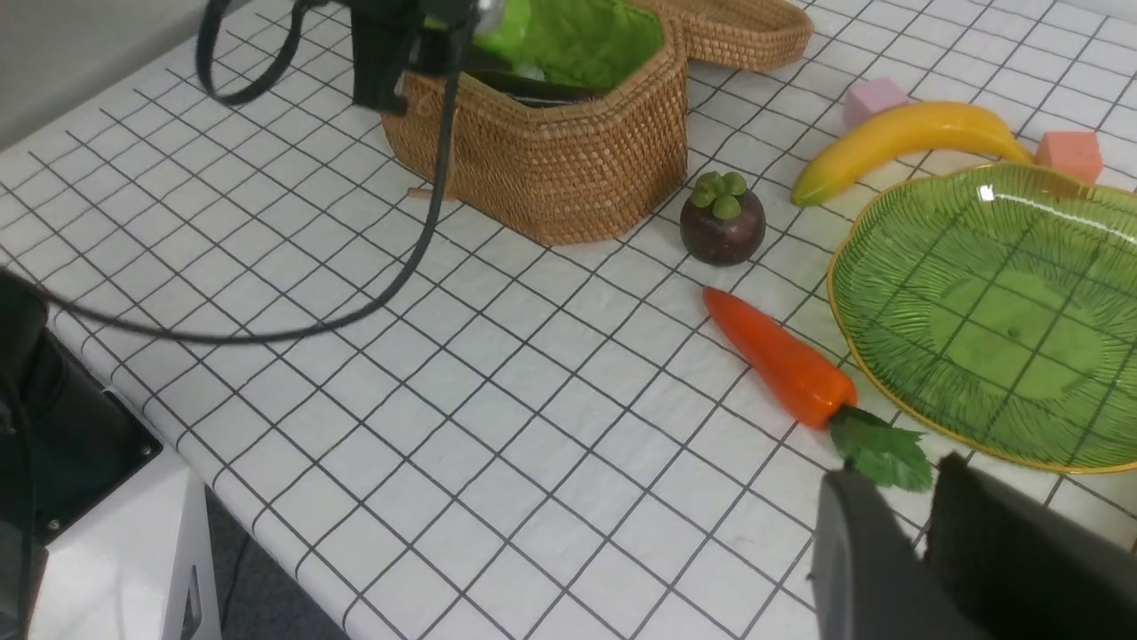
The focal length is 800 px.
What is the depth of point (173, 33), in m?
0.931
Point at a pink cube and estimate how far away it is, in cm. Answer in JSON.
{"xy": [874, 96], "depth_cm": 66.5}
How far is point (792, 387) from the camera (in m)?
0.512
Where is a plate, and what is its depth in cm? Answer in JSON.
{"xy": [984, 265], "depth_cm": 58.9}
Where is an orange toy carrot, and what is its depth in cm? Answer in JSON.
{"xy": [811, 385], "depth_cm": 50.4}
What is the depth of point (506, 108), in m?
0.568
